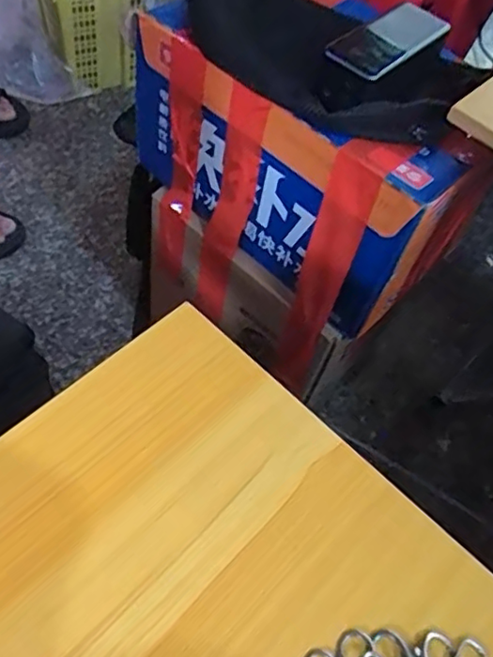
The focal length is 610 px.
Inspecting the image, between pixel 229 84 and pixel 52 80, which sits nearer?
pixel 229 84

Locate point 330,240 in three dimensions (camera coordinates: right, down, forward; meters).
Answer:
(0.076, -0.081, 0.558)

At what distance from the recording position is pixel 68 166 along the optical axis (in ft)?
3.54

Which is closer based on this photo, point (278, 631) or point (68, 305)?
point (278, 631)

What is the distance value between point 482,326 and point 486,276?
9.6 centimetres

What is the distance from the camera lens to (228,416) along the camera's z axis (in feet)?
1.01

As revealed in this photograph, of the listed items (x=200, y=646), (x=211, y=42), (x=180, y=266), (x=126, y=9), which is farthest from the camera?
(x=126, y=9)

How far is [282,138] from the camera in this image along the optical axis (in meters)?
0.53

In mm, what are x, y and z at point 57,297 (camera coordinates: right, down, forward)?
(-297, -48, 940)

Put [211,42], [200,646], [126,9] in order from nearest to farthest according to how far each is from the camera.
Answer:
[200,646]
[211,42]
[126,9]

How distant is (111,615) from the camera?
0.802 feet

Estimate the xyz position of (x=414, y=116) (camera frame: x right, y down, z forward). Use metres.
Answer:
(0.141, -0.178, 0.514)

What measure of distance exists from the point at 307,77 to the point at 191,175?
18.4 centimetres

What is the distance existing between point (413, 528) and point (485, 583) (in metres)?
0.04

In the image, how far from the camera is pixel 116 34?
3.558ft

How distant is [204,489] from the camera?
0.934 feet

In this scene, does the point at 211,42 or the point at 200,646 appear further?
the point at 211,42

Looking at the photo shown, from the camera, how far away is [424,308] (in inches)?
41.14

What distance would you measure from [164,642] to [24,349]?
0.960ft

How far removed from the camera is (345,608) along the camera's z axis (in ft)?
0.84

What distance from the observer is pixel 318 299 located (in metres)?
0.61

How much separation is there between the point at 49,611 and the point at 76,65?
1.06m

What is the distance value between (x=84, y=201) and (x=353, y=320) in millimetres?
616
